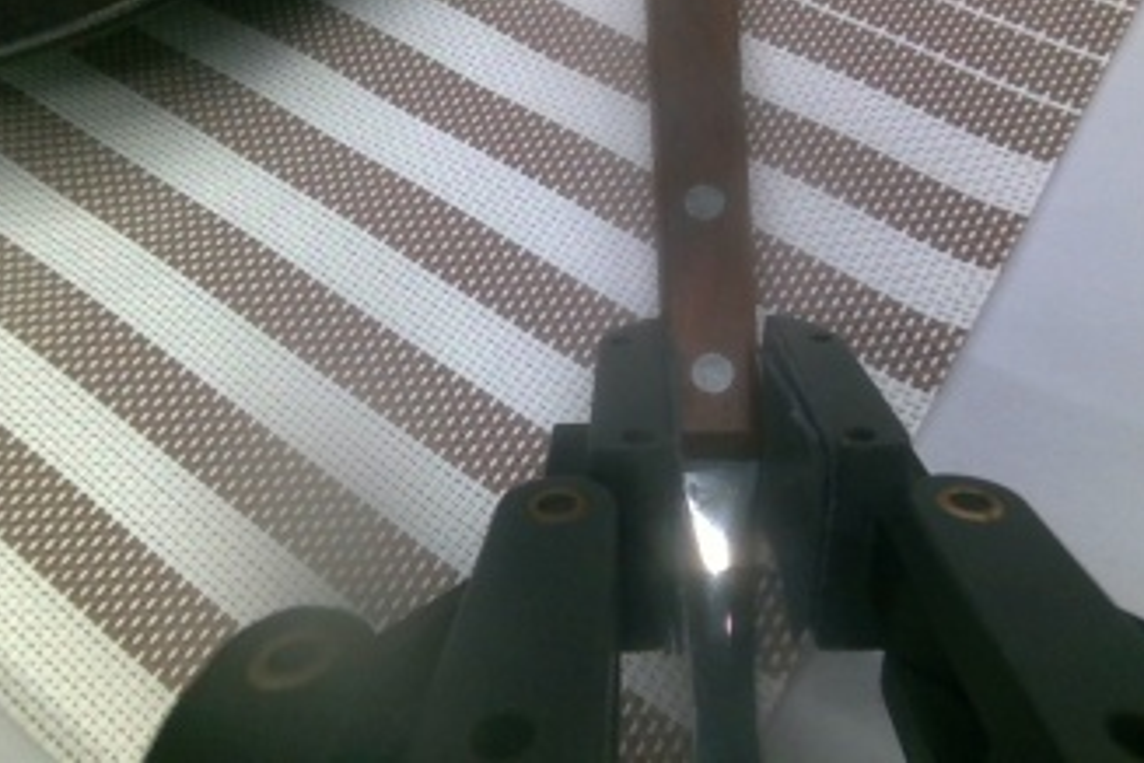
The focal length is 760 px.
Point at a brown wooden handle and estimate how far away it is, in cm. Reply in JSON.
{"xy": [704, 260], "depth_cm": 9.5}
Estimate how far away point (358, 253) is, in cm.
12.3
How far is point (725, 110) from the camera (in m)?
0.102
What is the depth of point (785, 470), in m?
0.080
